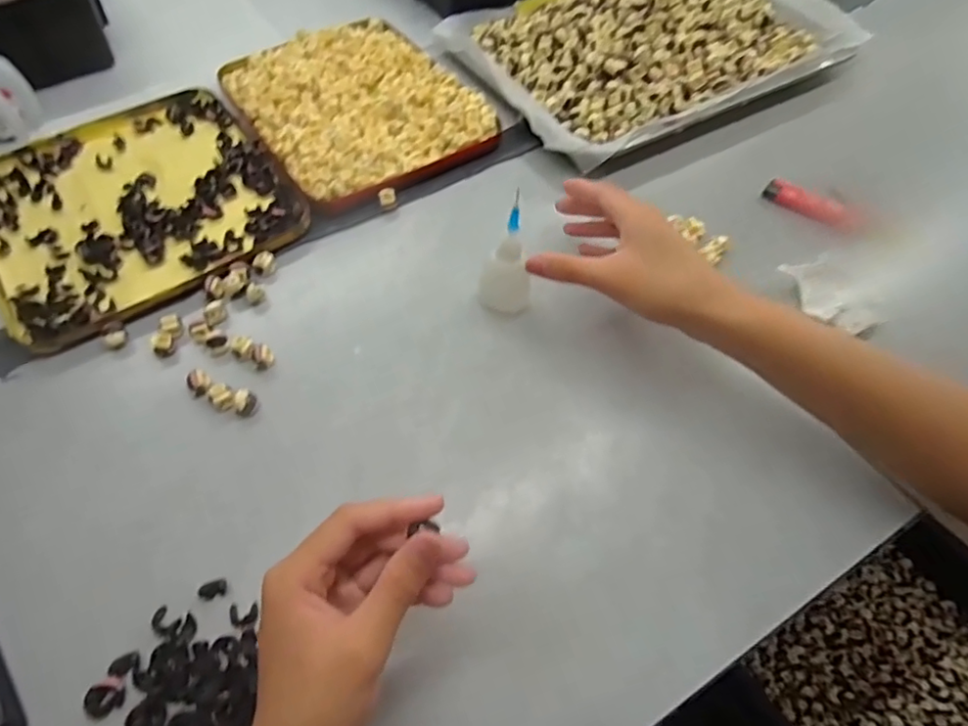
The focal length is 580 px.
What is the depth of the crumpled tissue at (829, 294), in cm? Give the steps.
Edge pixels: (799, 263), (861, 336)
Real span: about 7.0 cm
Span in pixels = sqrt((861 - 799)^2 + (336 - 263)^2) = 96 px
Depth = focal length * real span / span in pixels = 580 * 7.0 / 96 = 42.3 cm
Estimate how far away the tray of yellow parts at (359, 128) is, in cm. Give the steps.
Edge pixels: (287, 173), (480, 91)
Real span: about 20.1 cm
Span in pixels = sqrt((480 - 287)^2 + (173 - 91)^2) = 210 px
Depth = focal length * real span / span in pixels = 580 * 20.1 / 210 = 55.5 cm
